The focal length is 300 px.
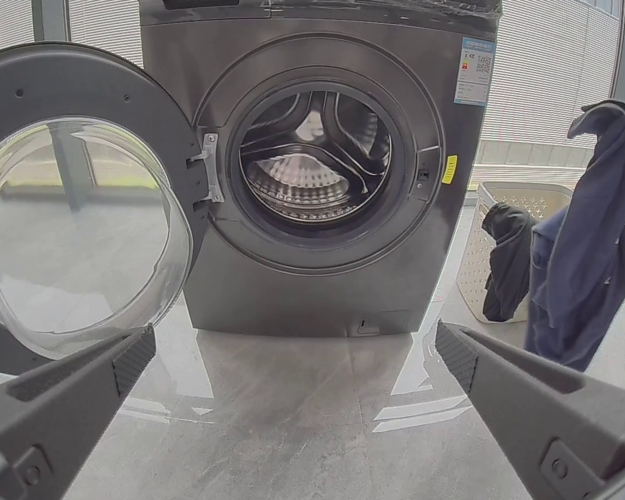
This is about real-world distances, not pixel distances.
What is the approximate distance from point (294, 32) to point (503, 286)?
2.244ft

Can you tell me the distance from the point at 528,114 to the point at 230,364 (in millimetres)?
1699

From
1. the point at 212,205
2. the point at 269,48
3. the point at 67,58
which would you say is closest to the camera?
the point at 67,58

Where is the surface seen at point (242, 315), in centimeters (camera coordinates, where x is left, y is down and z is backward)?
(16.5, 16.1, -71.4)

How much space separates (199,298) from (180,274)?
1.065 ft

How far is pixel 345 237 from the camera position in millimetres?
588

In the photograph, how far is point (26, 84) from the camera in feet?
0.603

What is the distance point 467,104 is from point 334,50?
0.801 ft

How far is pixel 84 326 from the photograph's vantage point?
35.3 cm

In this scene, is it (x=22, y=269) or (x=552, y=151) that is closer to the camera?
(x=22, y=269)

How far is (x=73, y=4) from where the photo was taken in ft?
2.430

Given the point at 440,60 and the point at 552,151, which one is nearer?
the point at 440,60

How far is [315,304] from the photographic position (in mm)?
692

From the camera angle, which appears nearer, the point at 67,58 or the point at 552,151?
the point at 67,58

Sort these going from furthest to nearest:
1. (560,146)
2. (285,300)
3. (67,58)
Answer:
(560,146) > (285,300) > (67,58)

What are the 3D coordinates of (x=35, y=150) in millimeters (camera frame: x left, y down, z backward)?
(292, -89, -222)

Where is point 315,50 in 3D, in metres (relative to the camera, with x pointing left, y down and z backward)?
(-0.008, -0.294, -0.375)

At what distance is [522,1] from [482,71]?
1161mm

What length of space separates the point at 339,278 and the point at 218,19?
53.8cm

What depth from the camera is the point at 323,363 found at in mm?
732

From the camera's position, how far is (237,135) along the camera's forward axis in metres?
0.452

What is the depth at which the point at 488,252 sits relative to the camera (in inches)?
29.66

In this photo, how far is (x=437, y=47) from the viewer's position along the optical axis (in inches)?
14.58
